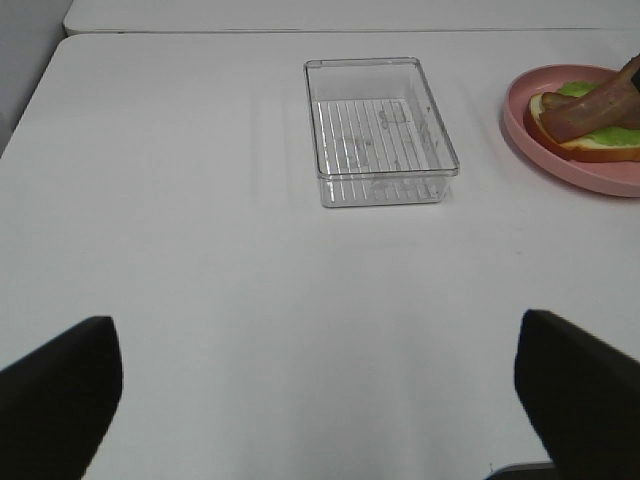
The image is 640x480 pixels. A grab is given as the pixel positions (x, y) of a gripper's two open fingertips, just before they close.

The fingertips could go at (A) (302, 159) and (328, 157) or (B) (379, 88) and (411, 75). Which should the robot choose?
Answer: A

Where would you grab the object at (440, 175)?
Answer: [[406, 124], [439, 106]]

